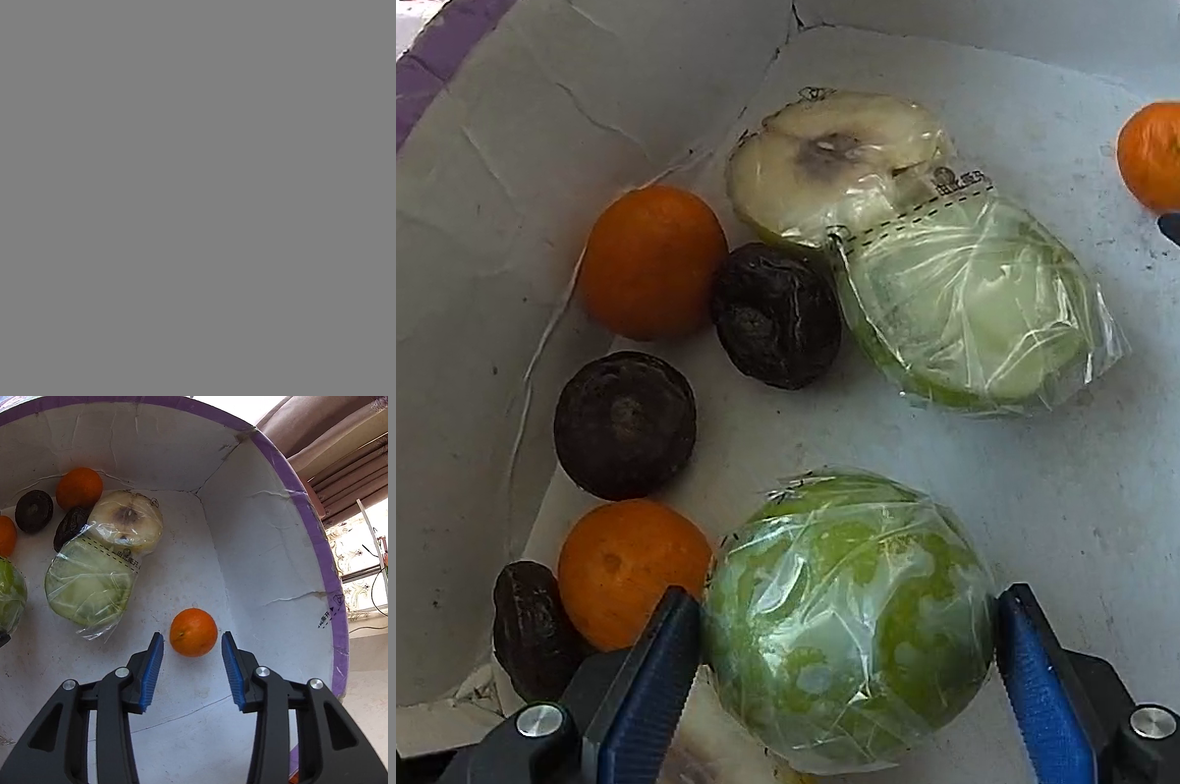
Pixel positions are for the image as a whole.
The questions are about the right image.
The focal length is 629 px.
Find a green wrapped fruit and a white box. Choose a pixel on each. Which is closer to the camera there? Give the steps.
Green wrapped fruit: at (846, 620), depth ≈ 9.4 cm
White box: at (1101, 483), depth ≈ 16.0 cm
Compare the depths: 9.4 < 16.0
Closer to the camera: green wrapped fruit
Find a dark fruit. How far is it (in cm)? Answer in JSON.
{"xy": [531, 630], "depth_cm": 14.1}
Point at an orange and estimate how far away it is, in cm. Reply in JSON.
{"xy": [632, 574], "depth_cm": 13.8}
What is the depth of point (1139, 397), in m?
0.165
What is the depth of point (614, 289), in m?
0.160
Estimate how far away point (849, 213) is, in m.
0.151
